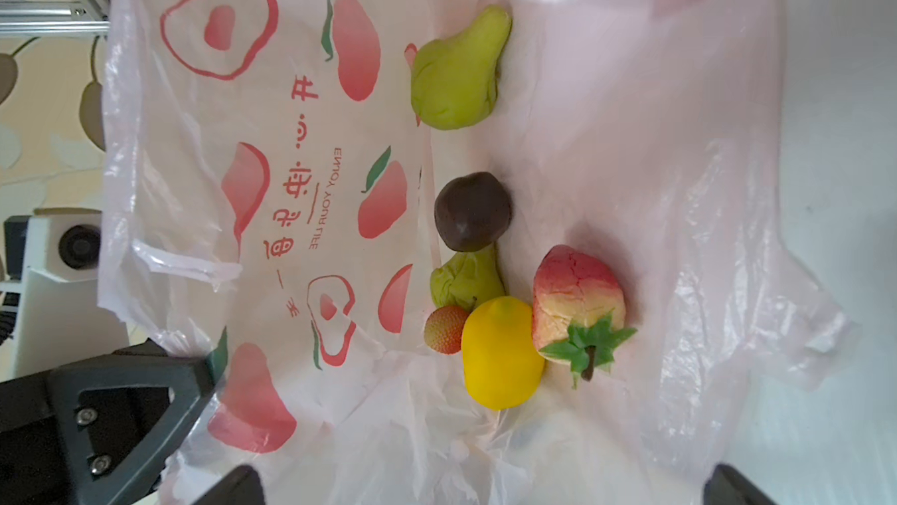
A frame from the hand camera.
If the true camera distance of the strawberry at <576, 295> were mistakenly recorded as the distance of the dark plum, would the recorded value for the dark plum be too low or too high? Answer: Too low.
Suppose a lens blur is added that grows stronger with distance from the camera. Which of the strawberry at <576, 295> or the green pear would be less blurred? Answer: The strawberry.
